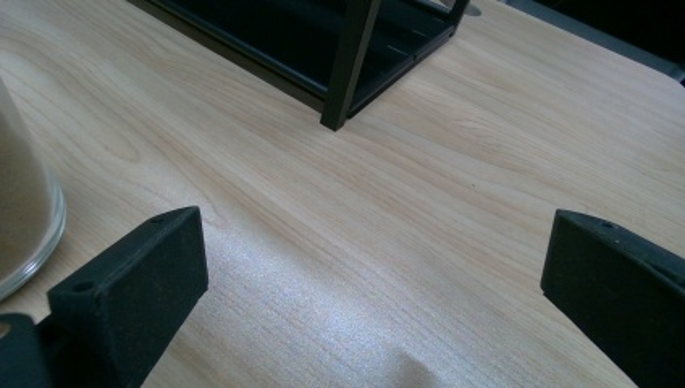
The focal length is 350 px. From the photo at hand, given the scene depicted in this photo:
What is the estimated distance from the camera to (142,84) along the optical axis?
0.203m

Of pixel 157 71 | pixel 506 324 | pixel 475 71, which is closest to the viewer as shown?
pixel 506 324

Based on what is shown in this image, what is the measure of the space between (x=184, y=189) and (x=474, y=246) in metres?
0.144

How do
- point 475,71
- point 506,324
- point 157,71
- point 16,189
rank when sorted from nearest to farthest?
point 16,189 → point 506,324 → point 157,71 → point 475,71

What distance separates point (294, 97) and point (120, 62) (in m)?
0.107

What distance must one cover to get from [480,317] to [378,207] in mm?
69

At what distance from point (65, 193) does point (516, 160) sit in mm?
258

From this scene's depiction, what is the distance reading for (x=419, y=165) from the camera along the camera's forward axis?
0.704ft

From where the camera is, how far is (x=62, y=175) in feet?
0.494

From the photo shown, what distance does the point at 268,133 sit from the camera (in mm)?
201

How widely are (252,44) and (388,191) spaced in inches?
5.33

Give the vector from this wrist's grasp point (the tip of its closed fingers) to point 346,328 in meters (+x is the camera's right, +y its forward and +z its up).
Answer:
(-0.007, 0.023, -0.046)

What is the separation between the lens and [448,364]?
0.445 feet

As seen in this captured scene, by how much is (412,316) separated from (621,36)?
124.4 centimetres

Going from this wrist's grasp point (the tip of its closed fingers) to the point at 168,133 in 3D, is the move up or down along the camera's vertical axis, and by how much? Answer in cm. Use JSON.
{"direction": "up", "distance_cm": 3.8}

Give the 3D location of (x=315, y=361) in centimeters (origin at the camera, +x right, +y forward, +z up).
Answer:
(-0.9, 12.5, -6.0)

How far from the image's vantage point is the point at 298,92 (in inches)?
8.94

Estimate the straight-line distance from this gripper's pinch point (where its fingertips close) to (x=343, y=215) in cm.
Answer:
6.2

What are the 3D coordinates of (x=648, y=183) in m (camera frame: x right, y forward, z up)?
(0.236, 0.268, 0.008)

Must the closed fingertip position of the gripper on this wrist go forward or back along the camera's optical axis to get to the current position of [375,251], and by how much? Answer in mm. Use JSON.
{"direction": "forward", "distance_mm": 51}

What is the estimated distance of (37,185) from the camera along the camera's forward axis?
0.378ft

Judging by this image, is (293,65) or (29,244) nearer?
(29,244)

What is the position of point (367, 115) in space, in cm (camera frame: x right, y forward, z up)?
(1.7, 23.7, 5.3)

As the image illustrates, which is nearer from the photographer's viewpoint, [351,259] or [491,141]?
[351,259]

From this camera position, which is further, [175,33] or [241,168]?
[175,33]

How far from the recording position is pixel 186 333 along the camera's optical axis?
0.121 m

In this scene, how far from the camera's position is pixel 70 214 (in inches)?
5.51
